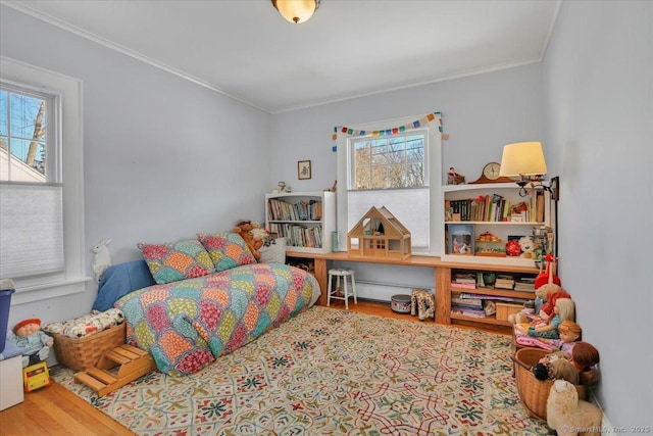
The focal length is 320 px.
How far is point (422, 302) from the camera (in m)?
3.24
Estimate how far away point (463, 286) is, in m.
3.09
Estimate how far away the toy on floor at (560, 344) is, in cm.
181.2
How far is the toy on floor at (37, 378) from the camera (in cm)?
204.5
